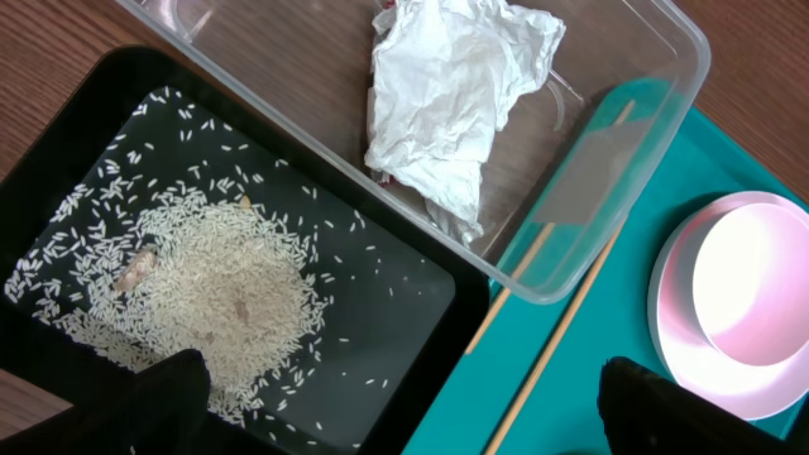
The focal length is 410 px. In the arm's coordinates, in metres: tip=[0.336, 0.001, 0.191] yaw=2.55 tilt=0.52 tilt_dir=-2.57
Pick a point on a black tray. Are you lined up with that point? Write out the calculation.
Black tray: at (60, 365)
Going straight down, the gripper lands at: (345, 280)
Error right in the picture ≈ -0.167 m
Error up in the picture ≈ -0.047 m
Picture right, in the arm's axes = (cos(yaw), sin(yaw)) = (cos(2.55), sin(2.55)) = (-0.830, 0.558)
Picture up, in the arm's axes = (-sin(yaw), cos(yaw)) = (-0.558, -0.830)
Move = error right · picture right + error up · picture up = -0.167 · (-0.830, 0.558) + (-0.047) · (-0.558, -0.830) = (0.165, -0.054) m
Goal = tip + move = (0.336, 0.001) + (0.165, -0.054) = (0.501, -0.053) m
Distance to move = √(0.165² + (-0.054)²) = 0.174 m
Lined up (within 0.02 m)? 0.174 ≥ 0.02, so no
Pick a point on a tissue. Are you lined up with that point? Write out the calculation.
Tissue: at (464, 51)
Going straight down, the gripper lands at: (345, 280)
Error right in the picture ≈ 0.069 m
Error up in the picture ≈ 0.148 m
Picture right, in the arm's axes = (cos(yaw), sin(yaw)) = (cos(2.55), sin(2.55)) = (-0.830, 0.558)
Picture up, in the arm's axes = (-sin(yaw), cos(yaw)) = (-0.558, -0.830)
Move = error right · picture right + error up · picture up = 0.069 · (-0.830, 0.558) + 0.148 · (-0.558, -0.830) = (-0.140, -0.084) m
Goal = tip + move = (0.336, 0.001) + (-0.140, -0.084) = (0.196, -0.083) m
Distance to move = √((-0.140)² + (-0.084)²) = 0.163 m
Lined up (within 0.02 m)? 0.163 ≥ 0.02, so no
